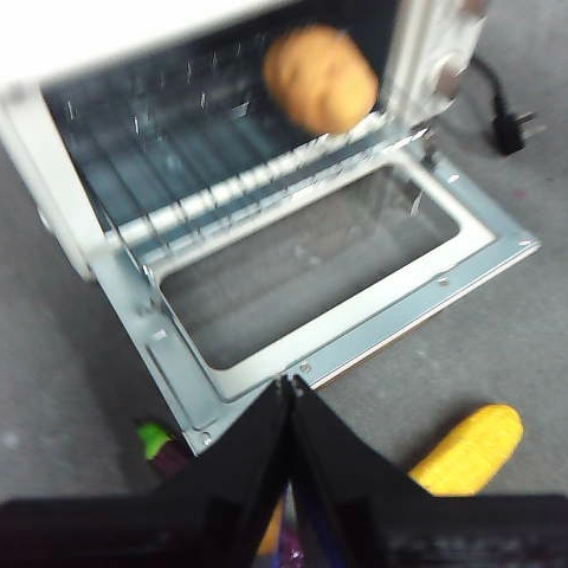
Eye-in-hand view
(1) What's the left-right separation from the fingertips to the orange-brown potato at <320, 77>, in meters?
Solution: right: 0.02 meters
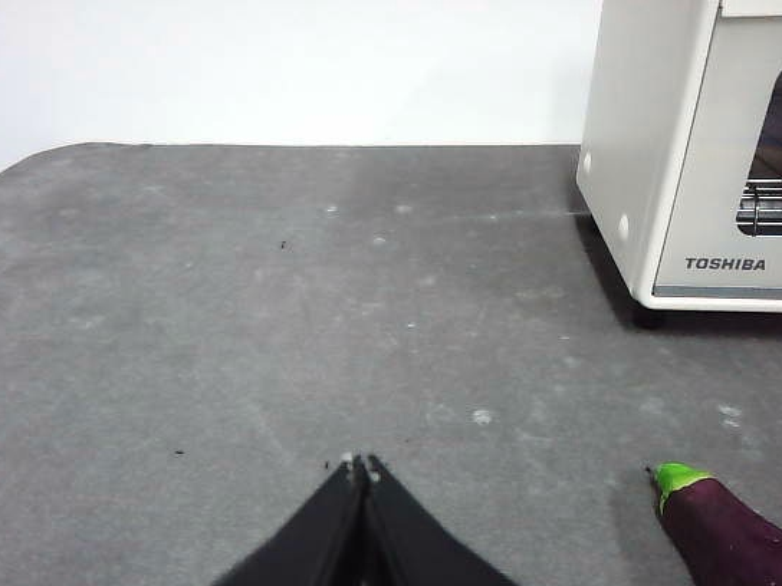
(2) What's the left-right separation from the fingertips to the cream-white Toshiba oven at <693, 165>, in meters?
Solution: right: 0.16 meters
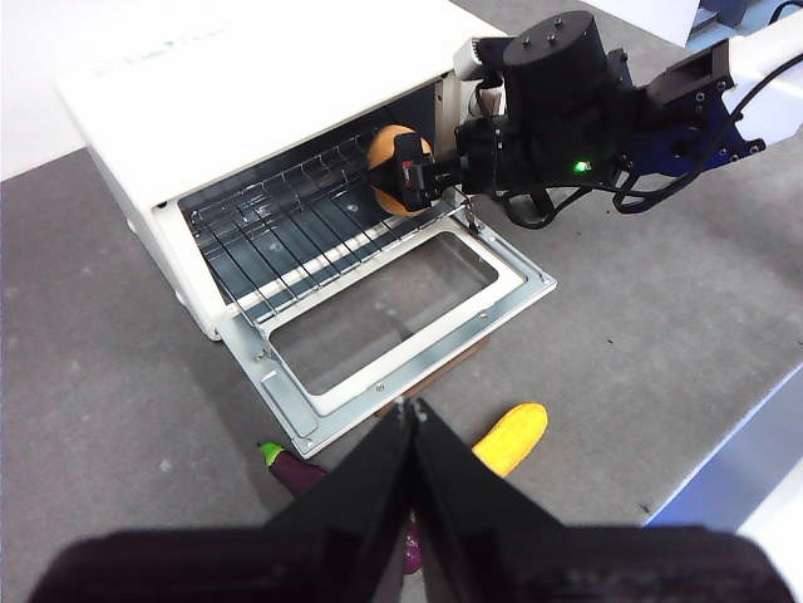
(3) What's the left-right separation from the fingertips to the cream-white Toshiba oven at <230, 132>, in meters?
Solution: left: 0.14 meters
